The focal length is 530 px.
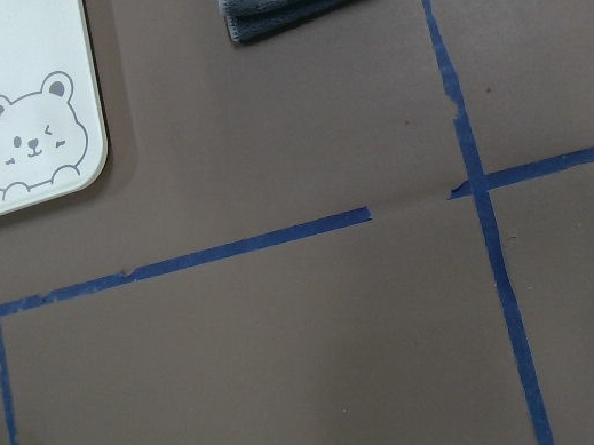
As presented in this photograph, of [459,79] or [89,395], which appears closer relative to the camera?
[459,79]

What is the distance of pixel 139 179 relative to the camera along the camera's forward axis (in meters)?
0.413

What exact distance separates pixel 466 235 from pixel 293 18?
0.630ft

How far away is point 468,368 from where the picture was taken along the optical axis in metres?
0.330

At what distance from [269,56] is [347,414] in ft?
0.843

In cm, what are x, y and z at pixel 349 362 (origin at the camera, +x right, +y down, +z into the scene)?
(3.5, 9.4, 35.4)

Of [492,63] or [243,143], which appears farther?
[243,143]

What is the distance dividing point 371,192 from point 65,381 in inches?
11.10

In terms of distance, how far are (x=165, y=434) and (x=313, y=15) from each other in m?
0.323

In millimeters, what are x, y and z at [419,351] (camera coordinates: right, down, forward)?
(80, 84, 341)

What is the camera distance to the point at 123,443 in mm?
403

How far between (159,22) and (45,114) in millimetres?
123

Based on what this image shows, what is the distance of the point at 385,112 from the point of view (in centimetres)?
35.7

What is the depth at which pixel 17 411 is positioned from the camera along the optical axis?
43.5 cm

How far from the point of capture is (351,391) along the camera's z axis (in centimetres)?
35.2

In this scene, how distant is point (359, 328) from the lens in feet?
1.159

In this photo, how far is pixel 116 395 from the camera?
16.06 inches

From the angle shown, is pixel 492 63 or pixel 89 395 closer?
pixel 492 63

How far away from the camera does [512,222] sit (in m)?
0.328

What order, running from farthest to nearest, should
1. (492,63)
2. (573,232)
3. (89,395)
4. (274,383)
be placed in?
1. (89,395)
2. (274,383)
3. (492,63)
4. (573,232)

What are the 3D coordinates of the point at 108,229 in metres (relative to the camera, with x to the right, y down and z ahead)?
(-0.147, 0.005, 0.419)

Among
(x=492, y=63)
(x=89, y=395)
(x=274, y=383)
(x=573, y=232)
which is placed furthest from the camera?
(x=89, y=395)

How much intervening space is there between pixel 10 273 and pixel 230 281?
0.198m
